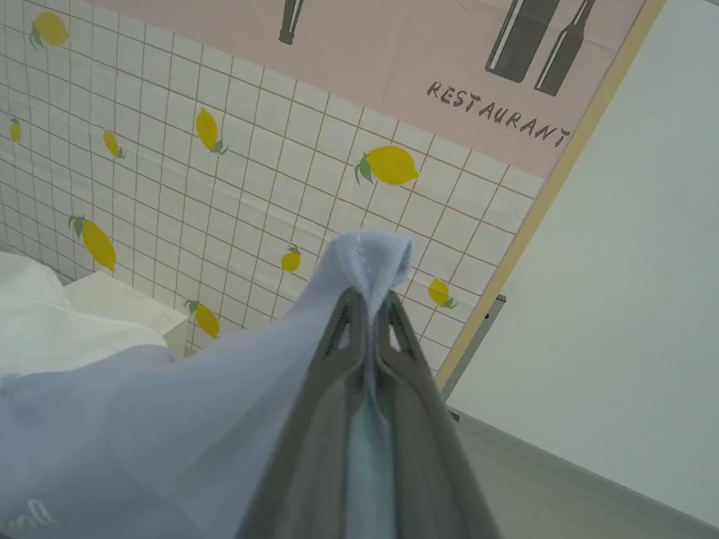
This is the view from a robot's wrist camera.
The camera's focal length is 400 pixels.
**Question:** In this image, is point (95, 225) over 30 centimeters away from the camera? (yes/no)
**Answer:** Yes

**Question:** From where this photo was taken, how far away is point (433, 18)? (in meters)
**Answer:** 0.444 meters

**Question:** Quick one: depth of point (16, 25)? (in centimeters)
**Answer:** 61.0 centimeters

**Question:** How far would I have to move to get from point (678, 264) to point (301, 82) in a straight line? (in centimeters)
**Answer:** 63.1 centimeters

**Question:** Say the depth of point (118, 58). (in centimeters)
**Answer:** 57.8 centimeters

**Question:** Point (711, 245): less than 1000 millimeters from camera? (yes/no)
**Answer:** Yes

